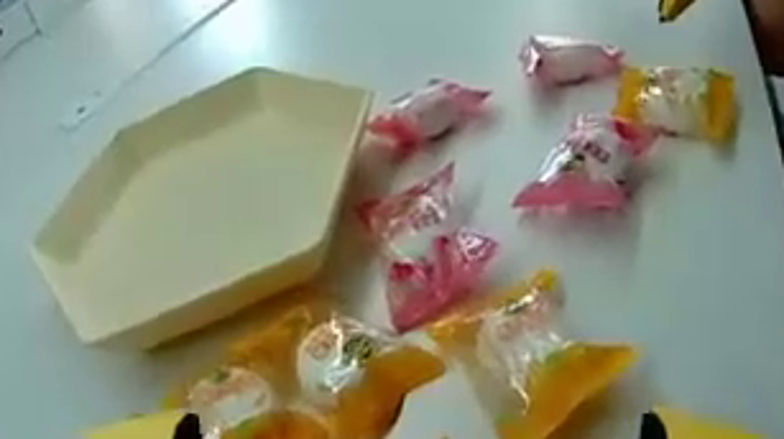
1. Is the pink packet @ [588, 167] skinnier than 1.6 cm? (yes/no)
No.
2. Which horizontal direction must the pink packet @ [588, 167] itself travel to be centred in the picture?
Left.
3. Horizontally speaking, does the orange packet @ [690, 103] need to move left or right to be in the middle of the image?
Left.
